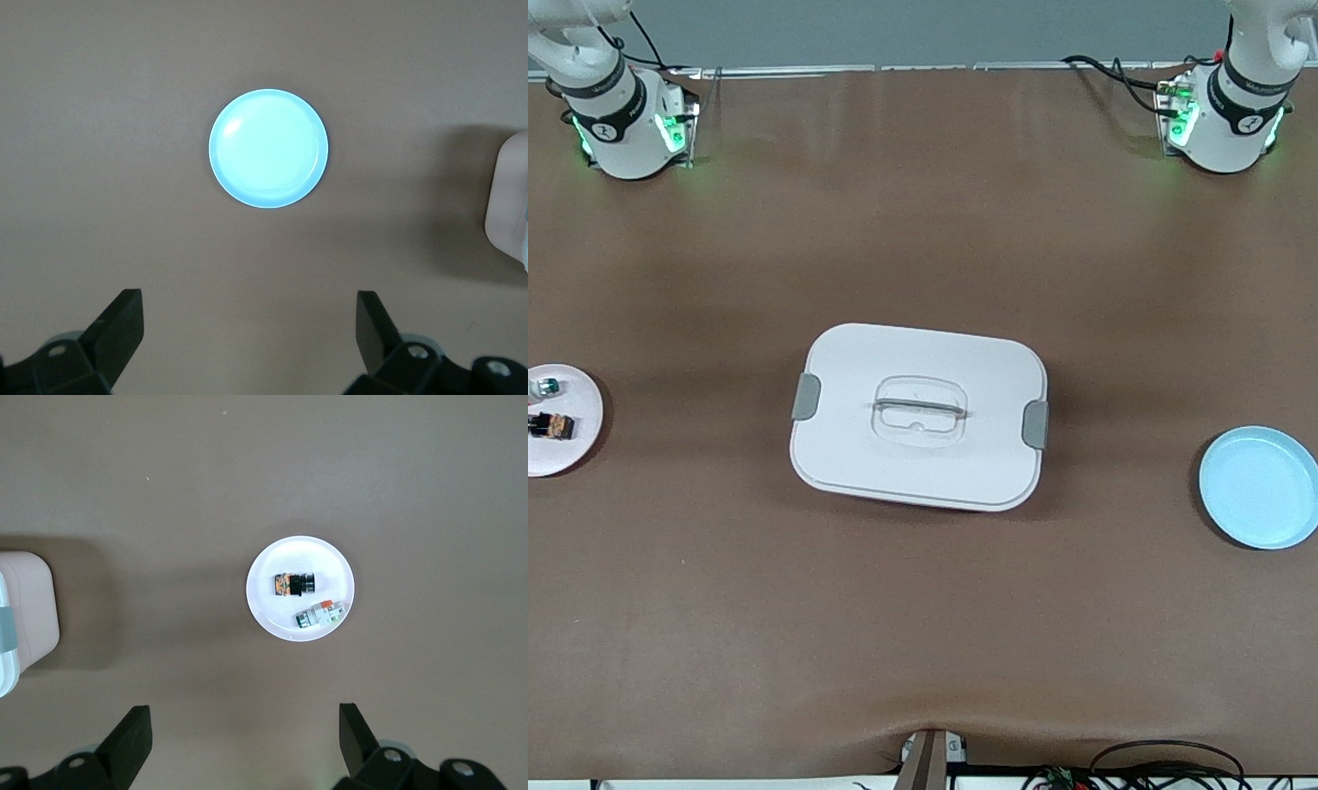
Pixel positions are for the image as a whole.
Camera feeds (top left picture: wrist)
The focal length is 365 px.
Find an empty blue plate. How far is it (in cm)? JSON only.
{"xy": [267, 148], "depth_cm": 58.0}
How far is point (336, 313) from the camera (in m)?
0.610
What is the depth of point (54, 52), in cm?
57.0
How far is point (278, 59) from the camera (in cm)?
57.3
